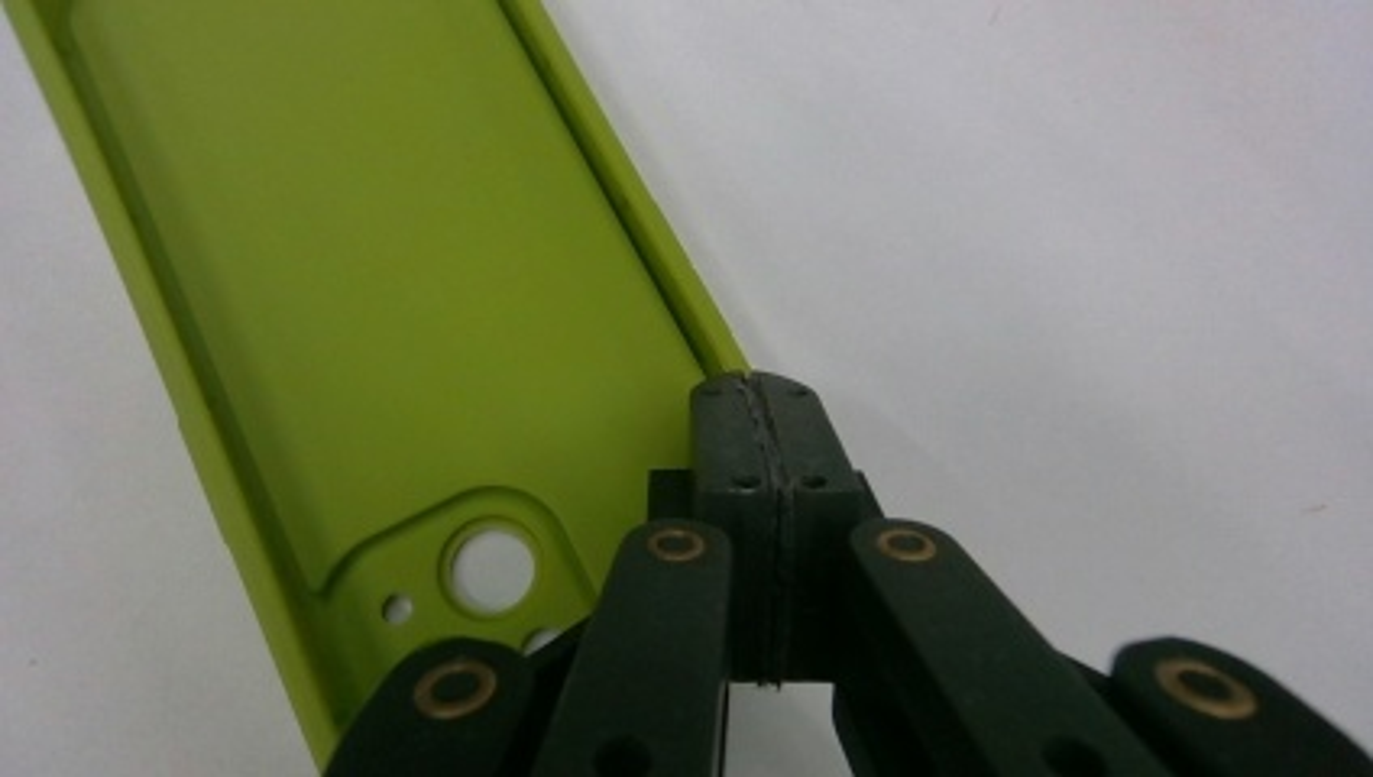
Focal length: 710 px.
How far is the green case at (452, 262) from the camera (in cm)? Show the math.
Actual span ~ 8.1 cm
Opposite edges: (167, 380), (643, 184)
Span in pixels = sqrt((643 - 167)**2 + (380 - 184)**2) = 515 px
Depth = focal length * actual span / span in pixels = 710 * 8.1 / 515 = 11.2 cm
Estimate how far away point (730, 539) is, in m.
0.07
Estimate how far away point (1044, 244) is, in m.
0.14
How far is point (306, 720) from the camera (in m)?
0.09
